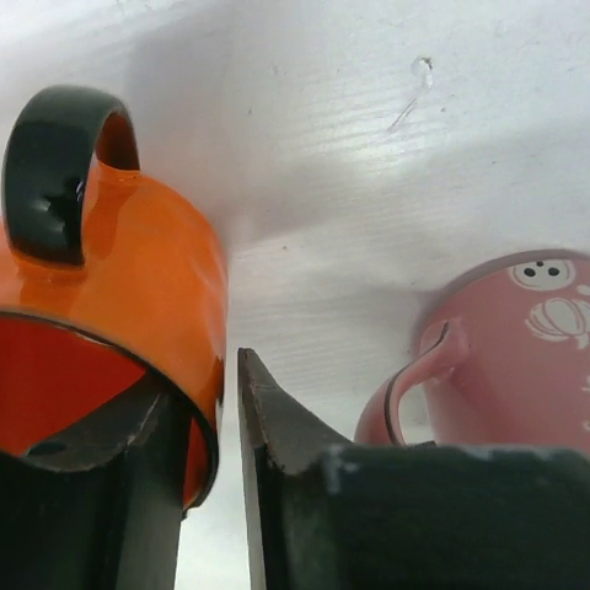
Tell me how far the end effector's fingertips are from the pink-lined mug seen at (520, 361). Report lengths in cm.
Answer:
9.1 centimetres
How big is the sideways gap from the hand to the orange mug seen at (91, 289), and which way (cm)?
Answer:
Left 2.3 centimetres
